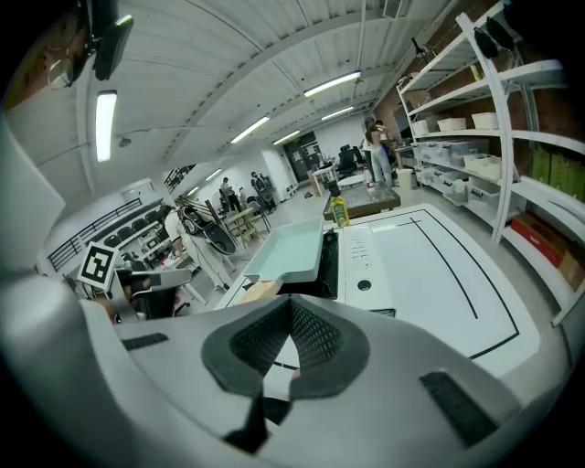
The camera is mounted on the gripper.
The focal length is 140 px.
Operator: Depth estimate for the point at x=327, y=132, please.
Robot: About 478.4 centimeters
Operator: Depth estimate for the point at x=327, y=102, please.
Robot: About 357.4 centimeters
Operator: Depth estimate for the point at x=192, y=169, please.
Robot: About 458.6 centimeters
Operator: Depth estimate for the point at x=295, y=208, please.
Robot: About 416.8 centimeters
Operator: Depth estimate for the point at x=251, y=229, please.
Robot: About 305.4 centimeters
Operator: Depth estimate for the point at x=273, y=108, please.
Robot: About 301.8 centimeters
